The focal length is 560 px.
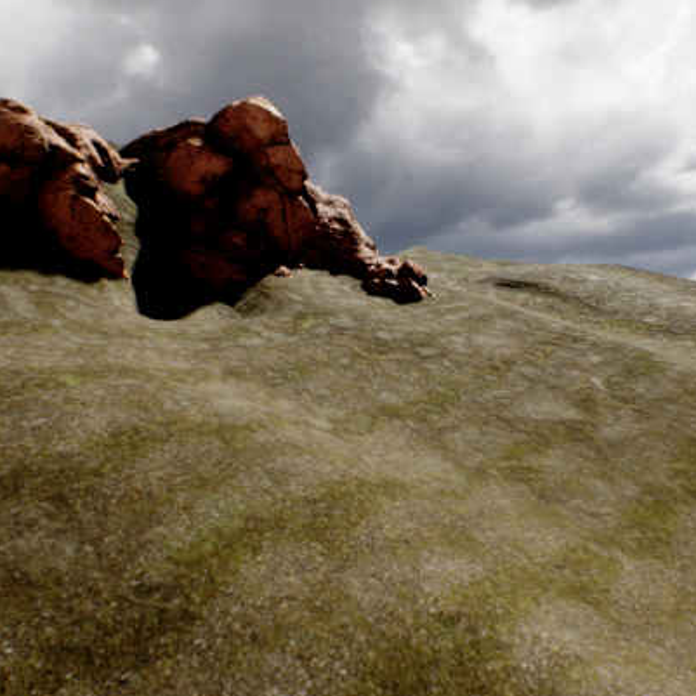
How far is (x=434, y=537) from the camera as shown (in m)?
10.00

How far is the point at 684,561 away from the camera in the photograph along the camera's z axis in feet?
36.4

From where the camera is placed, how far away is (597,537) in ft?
37.9

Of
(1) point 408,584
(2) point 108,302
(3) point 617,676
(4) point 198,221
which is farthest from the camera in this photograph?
(4) point 198,221

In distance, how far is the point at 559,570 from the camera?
32.6ft

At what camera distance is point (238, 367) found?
53.6 ft

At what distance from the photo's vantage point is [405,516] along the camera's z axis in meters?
10.4

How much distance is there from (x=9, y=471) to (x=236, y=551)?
4281mm

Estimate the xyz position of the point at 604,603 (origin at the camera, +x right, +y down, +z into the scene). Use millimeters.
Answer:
(4343, 4269, 9287)

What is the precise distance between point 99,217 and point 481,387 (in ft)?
45.8

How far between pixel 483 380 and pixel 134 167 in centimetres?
1872

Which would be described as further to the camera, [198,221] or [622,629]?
[198,221]

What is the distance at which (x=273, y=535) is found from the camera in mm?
9279

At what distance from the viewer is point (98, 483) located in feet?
32.6

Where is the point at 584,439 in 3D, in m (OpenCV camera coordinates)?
(6.64, 2.55, 15.25)

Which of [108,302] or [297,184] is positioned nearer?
[108,302]

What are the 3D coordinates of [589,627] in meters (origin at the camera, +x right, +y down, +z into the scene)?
(3.69, 4.23, 8.44)

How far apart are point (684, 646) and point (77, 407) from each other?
38.5 feet

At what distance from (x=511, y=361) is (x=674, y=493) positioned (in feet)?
23.8

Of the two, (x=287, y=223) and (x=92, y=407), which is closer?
(x=92, y=407)

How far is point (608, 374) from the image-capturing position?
1882 centimetres

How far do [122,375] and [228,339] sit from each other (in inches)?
199

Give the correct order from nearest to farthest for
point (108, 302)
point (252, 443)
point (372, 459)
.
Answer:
point (252, 443) → point (372, 459) → point (108, 302)
